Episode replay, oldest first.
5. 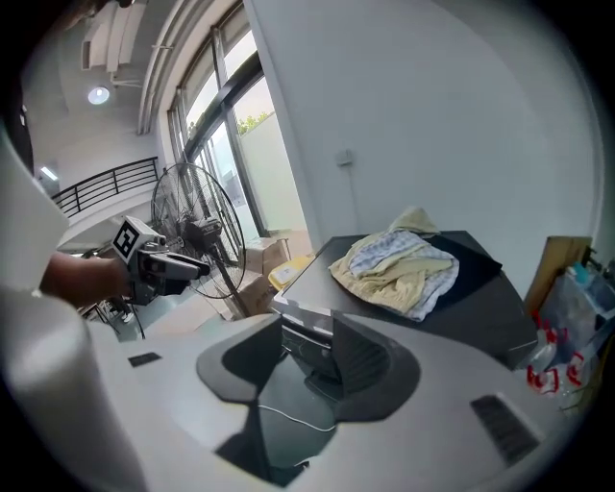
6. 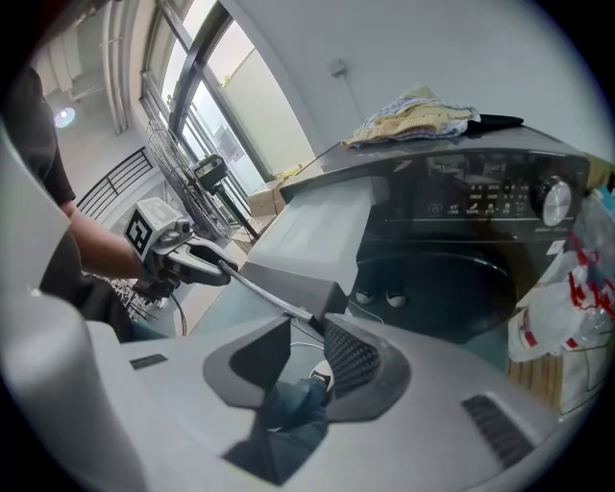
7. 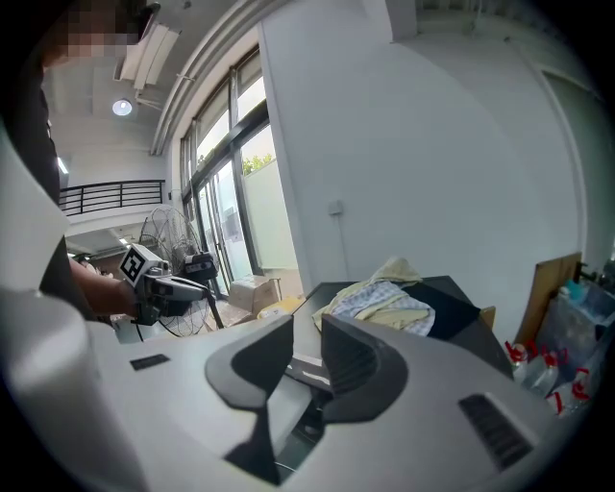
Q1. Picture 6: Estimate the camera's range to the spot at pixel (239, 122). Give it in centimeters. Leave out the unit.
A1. 132.4

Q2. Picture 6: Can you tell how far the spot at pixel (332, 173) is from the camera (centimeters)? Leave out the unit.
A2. 22.3

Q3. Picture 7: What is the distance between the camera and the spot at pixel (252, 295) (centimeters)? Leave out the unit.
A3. 130.1

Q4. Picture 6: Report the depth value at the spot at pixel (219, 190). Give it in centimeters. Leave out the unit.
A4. 74.0

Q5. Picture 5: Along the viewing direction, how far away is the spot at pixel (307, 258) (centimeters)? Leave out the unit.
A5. 123.0

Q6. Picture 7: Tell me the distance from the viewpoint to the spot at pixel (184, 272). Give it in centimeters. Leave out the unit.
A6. 68.6

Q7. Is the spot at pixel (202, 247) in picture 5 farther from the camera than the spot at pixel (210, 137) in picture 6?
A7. No.

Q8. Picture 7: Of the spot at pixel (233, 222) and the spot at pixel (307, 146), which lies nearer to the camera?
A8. spot at pixel (307, 146)

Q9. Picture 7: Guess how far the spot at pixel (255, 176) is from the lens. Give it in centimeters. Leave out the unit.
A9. 167.3

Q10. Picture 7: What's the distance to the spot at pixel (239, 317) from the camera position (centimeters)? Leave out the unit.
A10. 118.9

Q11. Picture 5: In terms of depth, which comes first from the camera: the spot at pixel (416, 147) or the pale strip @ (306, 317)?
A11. pale strip @ (306, 317)

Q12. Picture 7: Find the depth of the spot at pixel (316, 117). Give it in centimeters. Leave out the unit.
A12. 82.5

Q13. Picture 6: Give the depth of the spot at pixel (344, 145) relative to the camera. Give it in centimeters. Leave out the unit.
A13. 33.7

